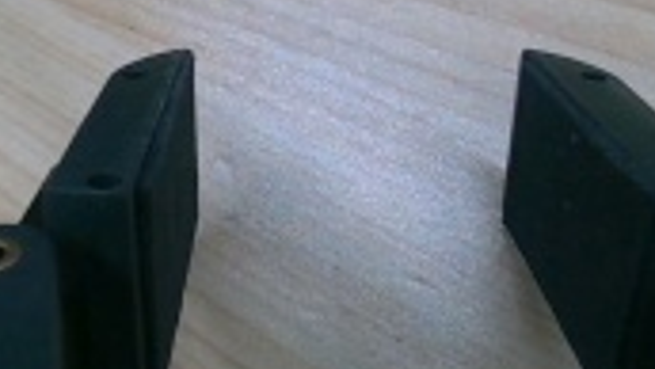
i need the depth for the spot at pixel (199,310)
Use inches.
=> Roughly 4.3 in.
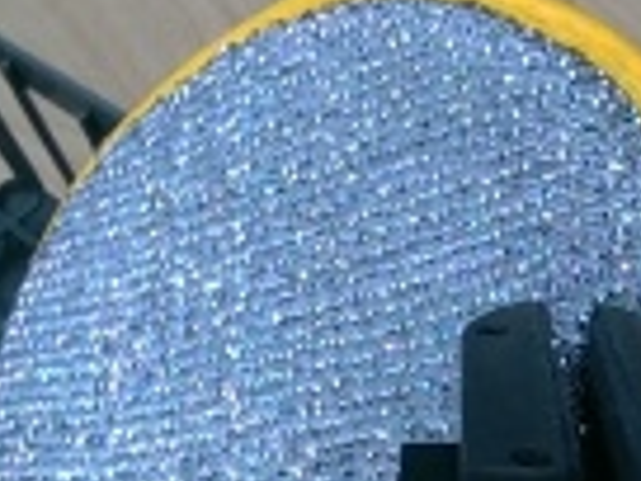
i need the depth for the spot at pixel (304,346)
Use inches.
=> Roughly 5.2 in.
